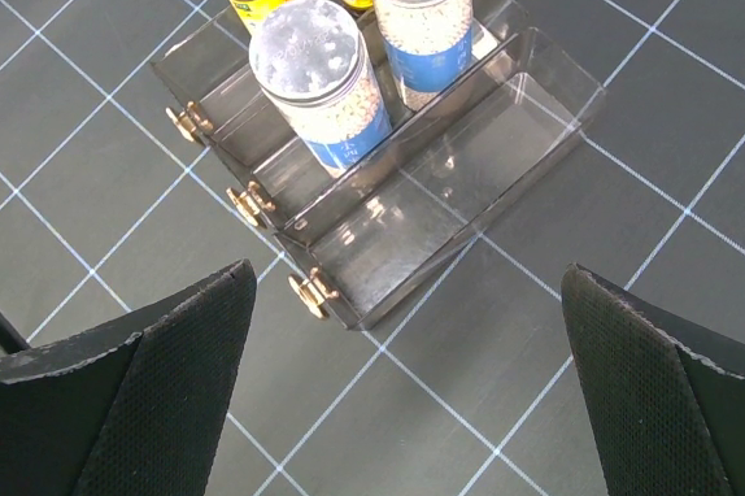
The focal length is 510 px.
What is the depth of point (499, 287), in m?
0.364
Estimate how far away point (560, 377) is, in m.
0.346
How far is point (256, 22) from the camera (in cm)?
33.8
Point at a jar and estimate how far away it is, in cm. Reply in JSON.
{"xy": [308, 53], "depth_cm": 25.0}
